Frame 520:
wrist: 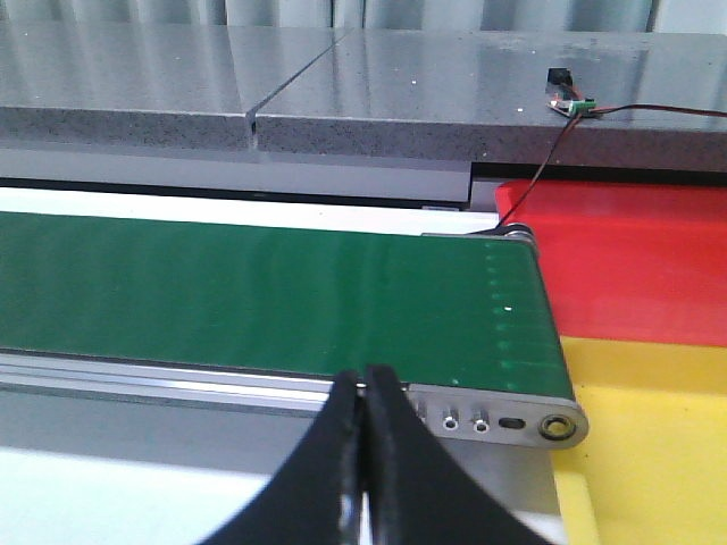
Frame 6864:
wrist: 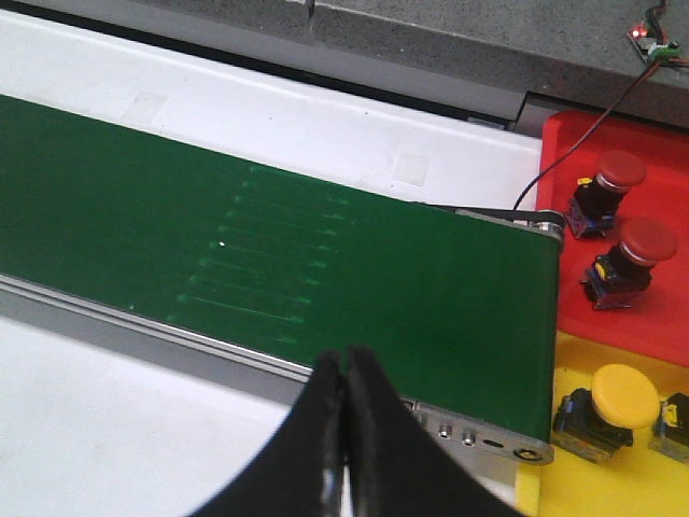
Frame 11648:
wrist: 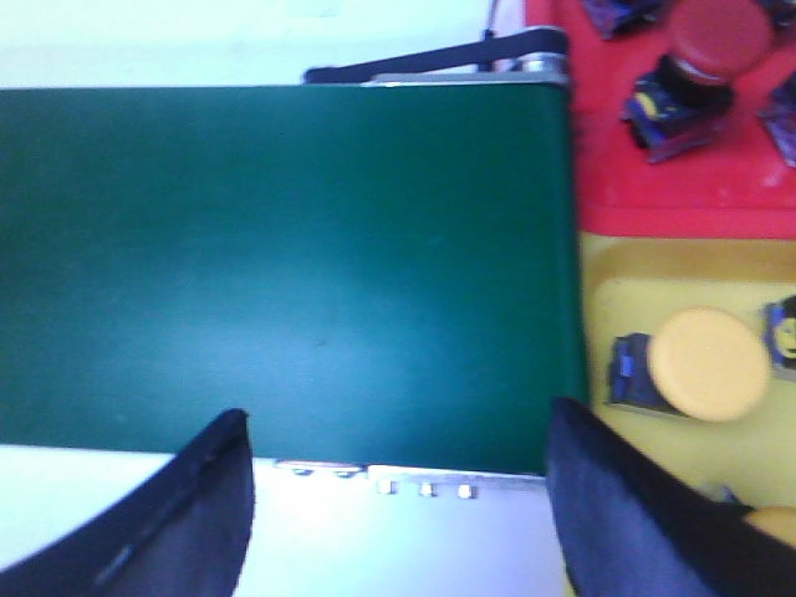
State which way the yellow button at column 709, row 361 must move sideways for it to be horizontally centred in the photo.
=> Left
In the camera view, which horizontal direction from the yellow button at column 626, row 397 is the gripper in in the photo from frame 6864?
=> Left
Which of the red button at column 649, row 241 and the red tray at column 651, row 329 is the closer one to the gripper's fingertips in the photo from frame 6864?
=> The red button
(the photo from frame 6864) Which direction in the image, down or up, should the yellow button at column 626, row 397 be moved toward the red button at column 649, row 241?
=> Up
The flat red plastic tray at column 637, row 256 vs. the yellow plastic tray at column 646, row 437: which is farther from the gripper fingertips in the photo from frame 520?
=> The flat red plastic tray
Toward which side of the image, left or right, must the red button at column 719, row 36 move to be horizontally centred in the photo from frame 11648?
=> Left
